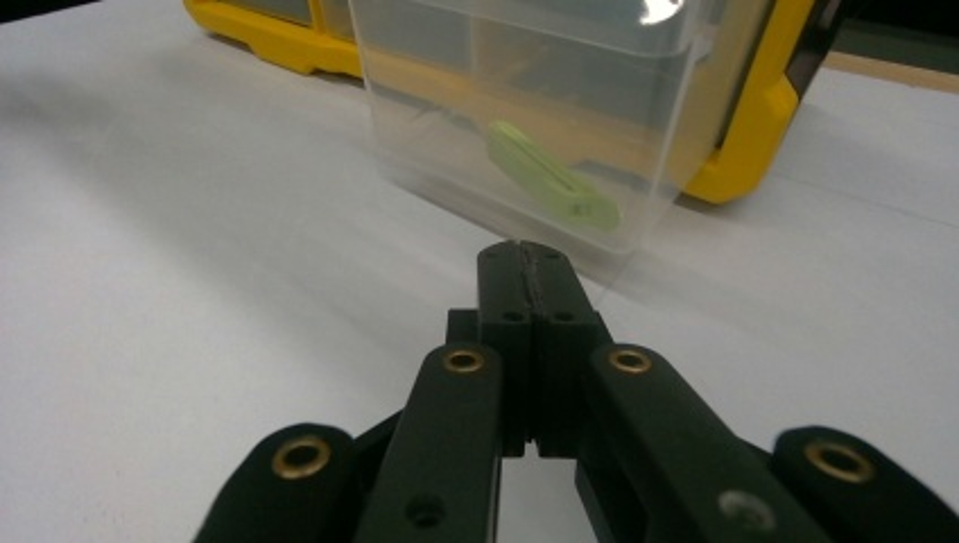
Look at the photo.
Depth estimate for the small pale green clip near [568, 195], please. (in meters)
roughly 0.150 meters
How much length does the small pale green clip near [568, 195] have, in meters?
roughly 0.048 meters
